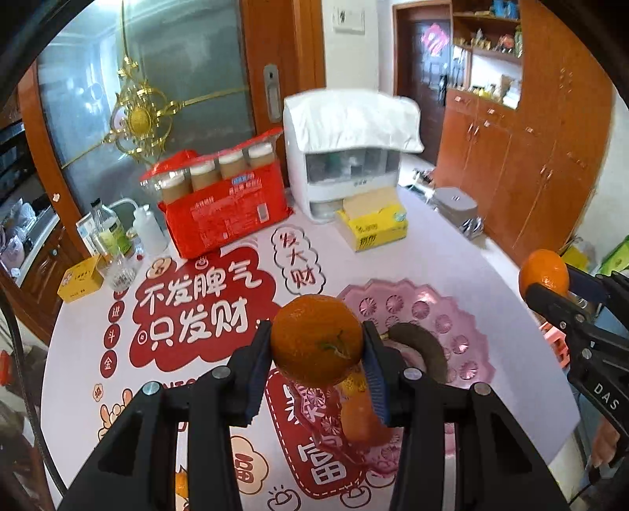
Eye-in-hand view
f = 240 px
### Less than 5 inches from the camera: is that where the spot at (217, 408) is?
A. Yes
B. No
A. Yes

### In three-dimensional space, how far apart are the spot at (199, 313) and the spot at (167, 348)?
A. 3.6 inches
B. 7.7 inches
A. 3.6 inches

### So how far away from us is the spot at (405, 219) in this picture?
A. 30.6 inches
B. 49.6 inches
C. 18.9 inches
C. 18.9 inches

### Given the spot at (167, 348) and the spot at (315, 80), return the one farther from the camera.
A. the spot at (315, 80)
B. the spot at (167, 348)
A. the spot at (315, 80)

